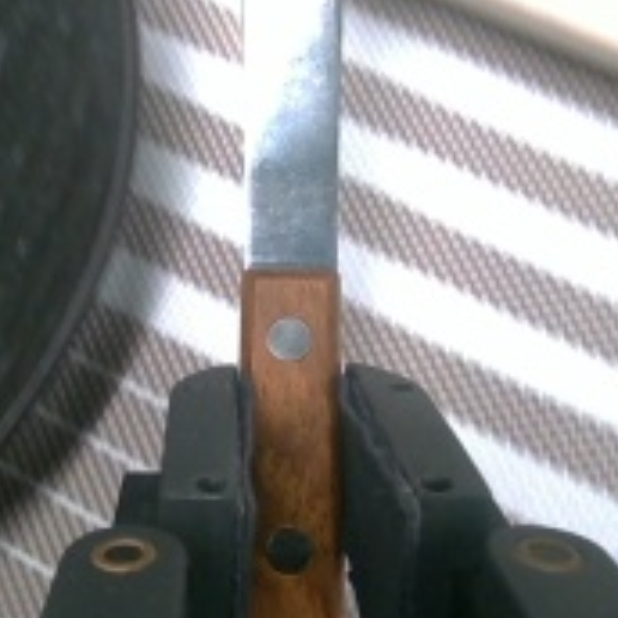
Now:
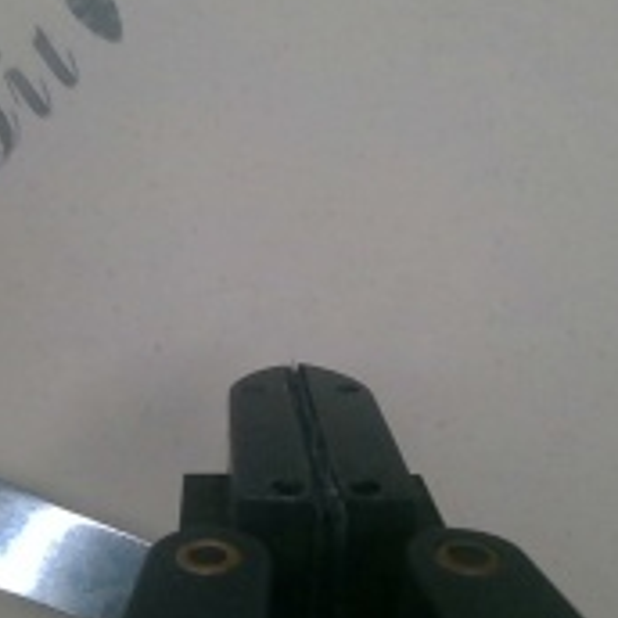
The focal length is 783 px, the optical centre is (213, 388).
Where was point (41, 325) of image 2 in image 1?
out of view
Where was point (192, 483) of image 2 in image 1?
on the gripper
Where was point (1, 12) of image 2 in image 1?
out of view
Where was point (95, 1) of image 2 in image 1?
out of view
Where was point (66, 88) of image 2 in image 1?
out of view
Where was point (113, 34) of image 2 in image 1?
out of view
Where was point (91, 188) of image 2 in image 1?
out of view
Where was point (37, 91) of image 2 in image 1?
out of view
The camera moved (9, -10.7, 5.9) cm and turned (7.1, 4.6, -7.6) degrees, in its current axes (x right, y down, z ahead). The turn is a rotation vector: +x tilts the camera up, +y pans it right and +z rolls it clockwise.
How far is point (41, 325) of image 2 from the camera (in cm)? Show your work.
In image 1: out of view, so can't triangulate
Estimated depth ≈ 13.0 cm
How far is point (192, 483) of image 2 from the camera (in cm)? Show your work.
In image 1: it moves with the camera, so can't triangulate
Estimated depth ≈ 9.1 cm
